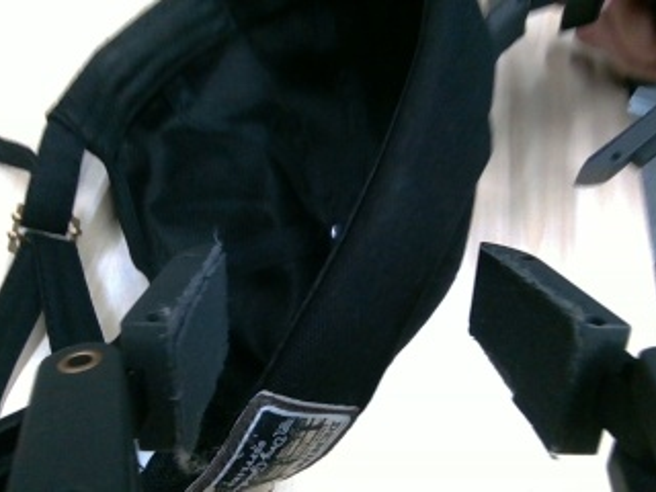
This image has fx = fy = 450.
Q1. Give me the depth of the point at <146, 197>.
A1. 20.6 cm

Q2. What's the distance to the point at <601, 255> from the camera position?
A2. 23.7 cm

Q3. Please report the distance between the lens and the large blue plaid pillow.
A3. No large blue plaid pillow in this image

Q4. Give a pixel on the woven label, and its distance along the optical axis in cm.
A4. <273, 452>, 9.3 cm

